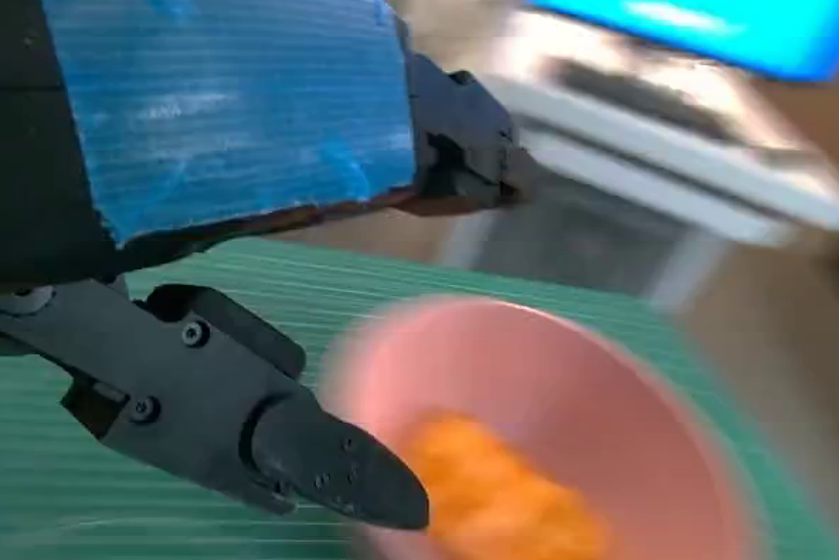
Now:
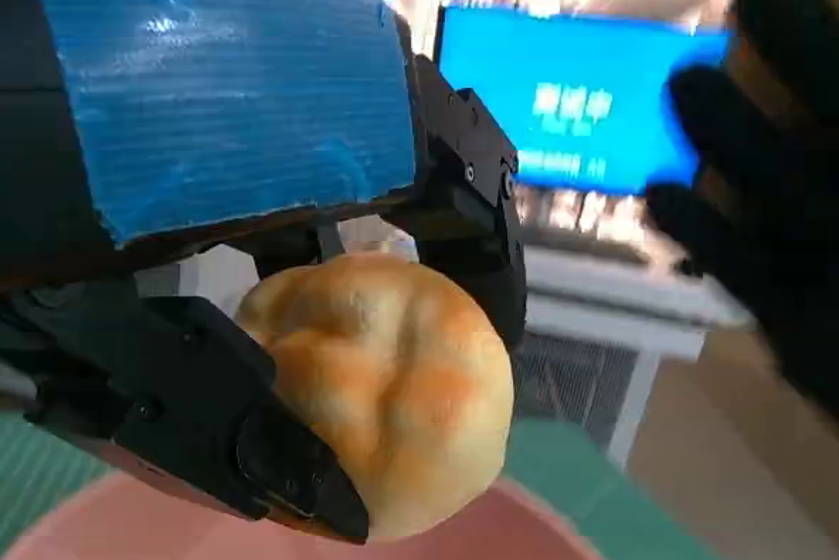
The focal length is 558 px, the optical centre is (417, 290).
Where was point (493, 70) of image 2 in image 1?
out of view
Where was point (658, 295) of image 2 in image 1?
[743, 180]
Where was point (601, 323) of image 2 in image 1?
[678, 197]
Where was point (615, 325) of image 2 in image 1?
[691, 201]
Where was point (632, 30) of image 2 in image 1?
out of view
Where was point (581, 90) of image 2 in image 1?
out of view
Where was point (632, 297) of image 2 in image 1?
[717, 177]
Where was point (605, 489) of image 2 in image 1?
[673, 362]
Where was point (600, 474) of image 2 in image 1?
[670, 348]
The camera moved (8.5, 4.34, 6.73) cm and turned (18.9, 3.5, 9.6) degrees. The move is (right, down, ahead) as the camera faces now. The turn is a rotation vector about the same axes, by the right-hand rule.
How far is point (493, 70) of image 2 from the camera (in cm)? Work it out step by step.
Same point in image 1: out of view, so can't triangulate
Depth by eye ≈ 114.1 cm
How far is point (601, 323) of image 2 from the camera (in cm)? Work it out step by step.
Same point in image 1: (678, 197)
Lens distortion: small
Without the rotation = (678, 197) rotated by (-18.9, -3.5, -9.6) degrees = (632, 344)
Parallax in x = 632 - 601 = 31 px
Pixels from centre = 632 - 417 = 215 px
Depth = (focal length × move right - pixels from centre × move ahead) / parallax = (558 × 8.5 - 215 × 6.73) / 31 = (4743 - 1446.95) / 31 = 3296.05 / 31 = 106.3 cm
